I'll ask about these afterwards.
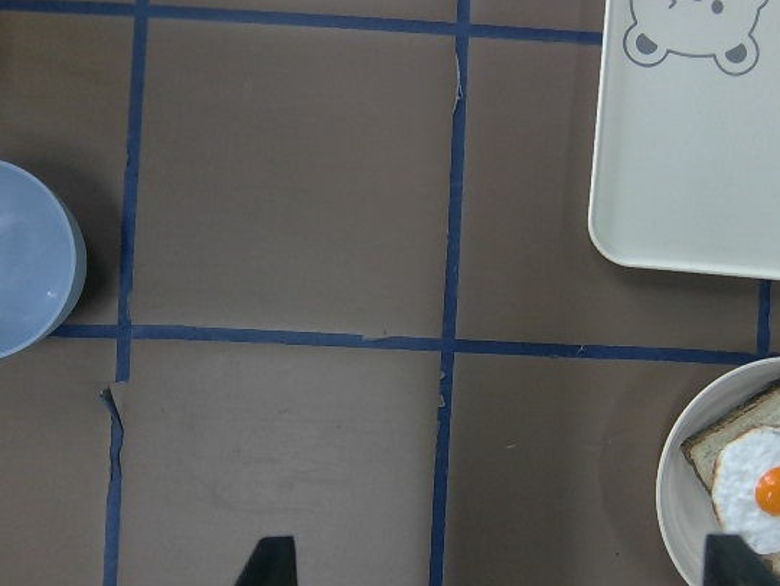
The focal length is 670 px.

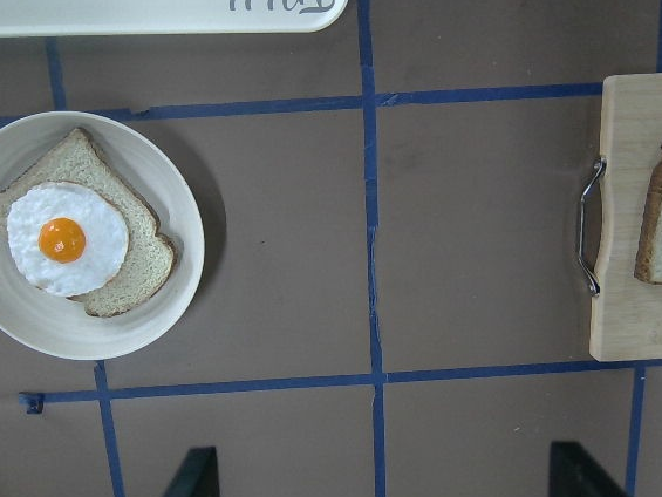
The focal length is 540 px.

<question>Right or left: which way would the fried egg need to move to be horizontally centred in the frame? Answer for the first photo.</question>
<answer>Left</answer>
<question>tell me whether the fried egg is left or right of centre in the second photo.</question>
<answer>Left</answer>
